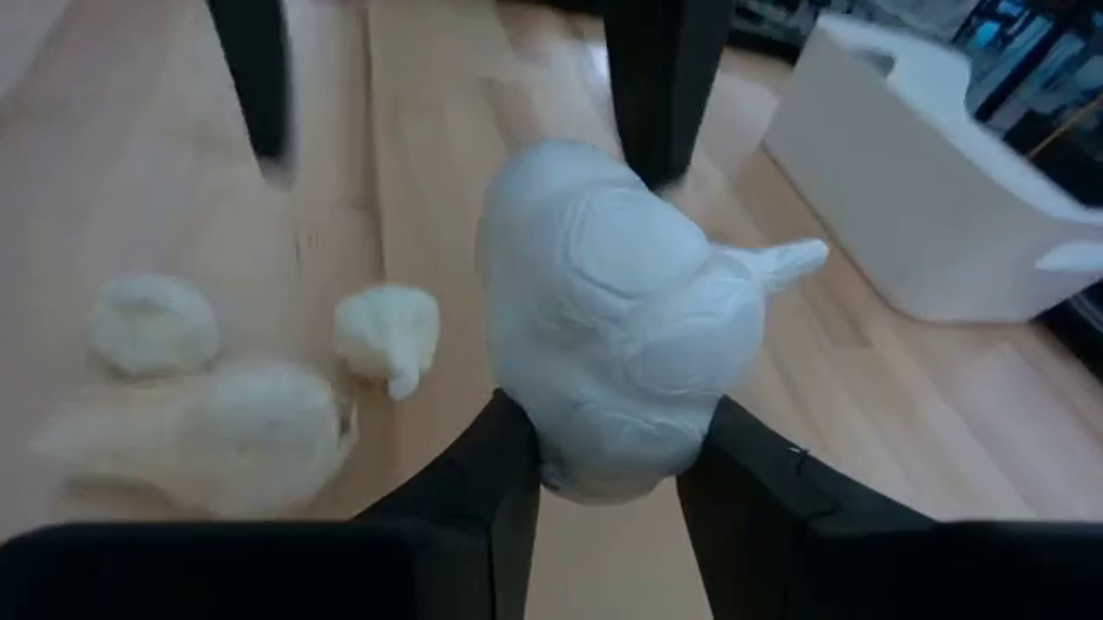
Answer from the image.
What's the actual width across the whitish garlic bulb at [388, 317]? 0.031 meters
